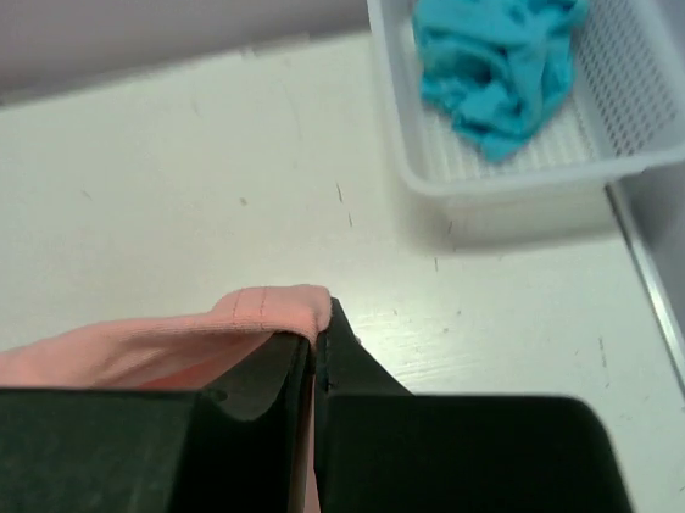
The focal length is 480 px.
Q: Estimate depth: the spot at (335,143).
A: approximately 0.563 m
Q: Is the spot at (597,371) more distant from the camera than 0.24 m?
A: yes
Q: Check: the spot at (524,61) nearer than 0.2 m to camera?
A: no
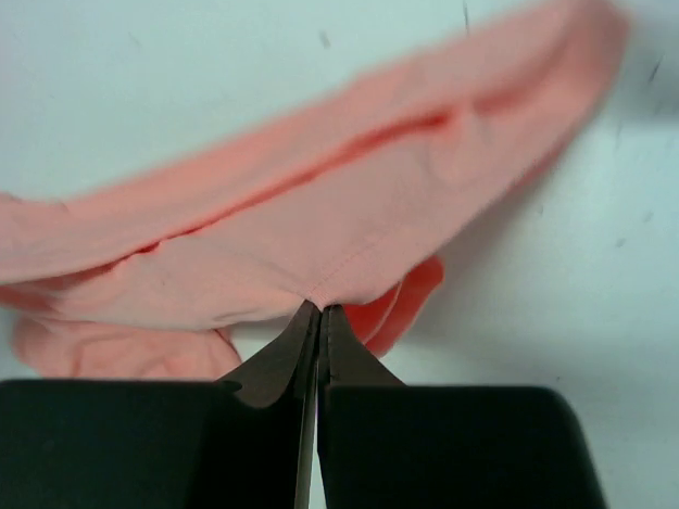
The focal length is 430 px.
Q: Estimate depth: the spot at (236,186).
A: approximately 0.359 m
Q: Is the spot at (47,157) more distant from the camera than 0.82 m?
A: no
Q: Check: the spot at (529,36) nearer than 0.2 m to camera?
A: no
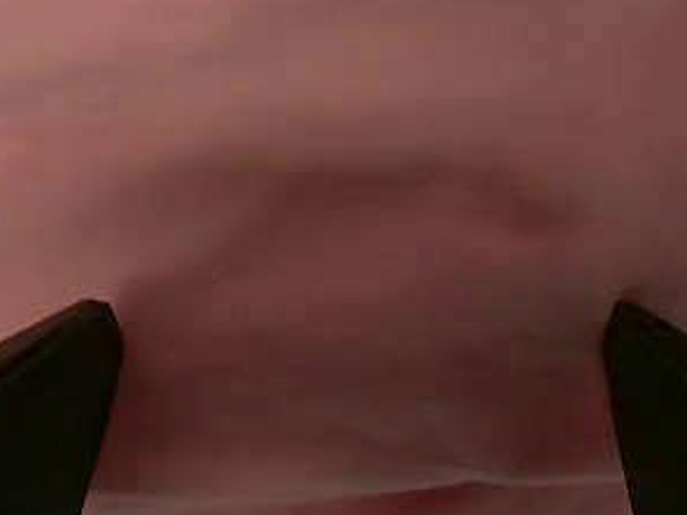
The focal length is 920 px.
Q: Estimate depth: the spot at (119,96).
A: approximately 0.150 m
Q: Is the spot at (653,122) more distant from the camera than 0.22 m?
A: no
Q: Check: the spot at (24,450) nearer than 0.06 m to camera?
A: no
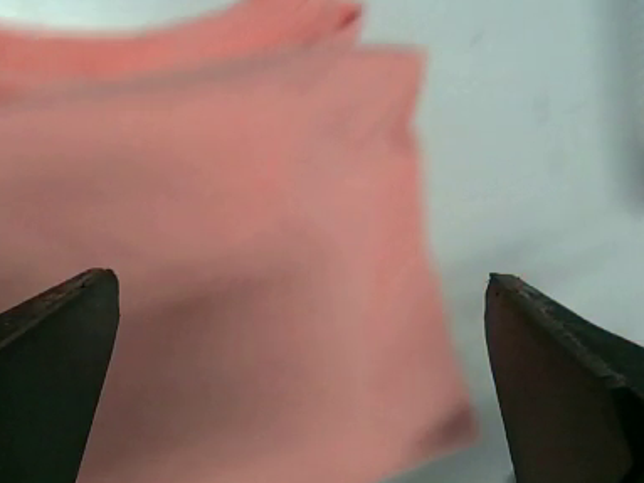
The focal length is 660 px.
Q: Estimate depth: the spot at (0,207).
A: approximately 0.222 m
Q: Is the spot at (493,175) more distant from the camera than 0.2 m?
A: yes
Q: Check: the spot at (481,73) nearer than 0.2 m to camera?
A: no
